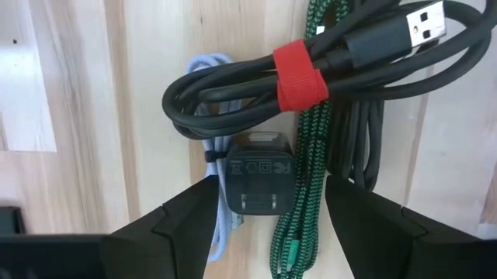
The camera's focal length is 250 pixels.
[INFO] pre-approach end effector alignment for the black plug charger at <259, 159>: left by 6 millimetres and up by 11 millimetres
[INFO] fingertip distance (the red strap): 42 millimetres
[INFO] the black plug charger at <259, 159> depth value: 107 millimetres
